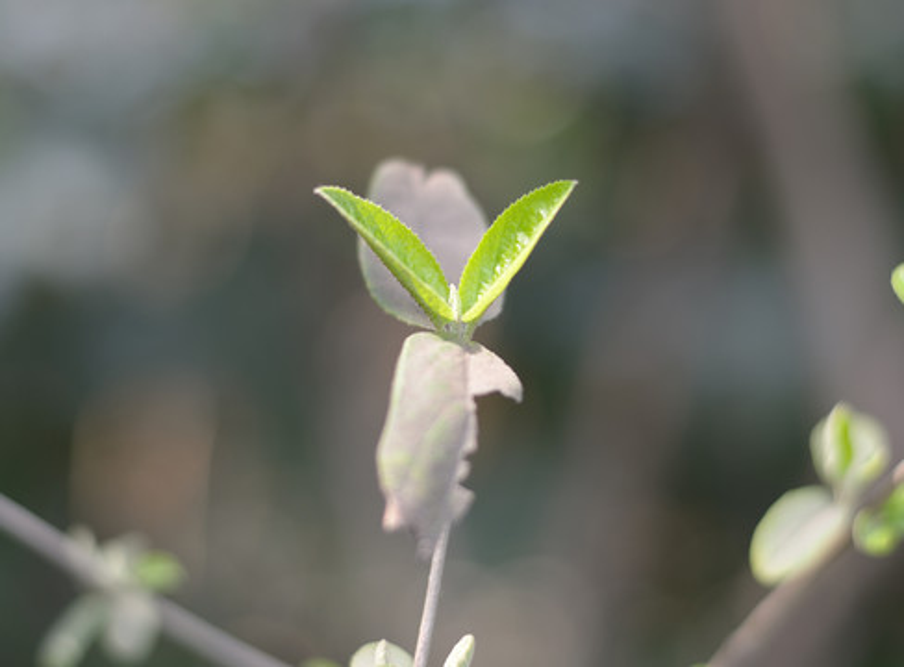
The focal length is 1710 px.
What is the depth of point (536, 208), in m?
0.234
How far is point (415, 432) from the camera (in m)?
0.207
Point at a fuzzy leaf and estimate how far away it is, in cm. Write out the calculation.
Location: (434, 430)
Edges: (421, 553), (456, 343)
Span in pixels = √((456 - 421)² + (553 - 343)²) = 213 px
True span ≈ 2.6 cm
Depth = focal length × true span / span in pixels = 1710 × 2.6 / 213 = 20.9 cm
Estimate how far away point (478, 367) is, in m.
0.223
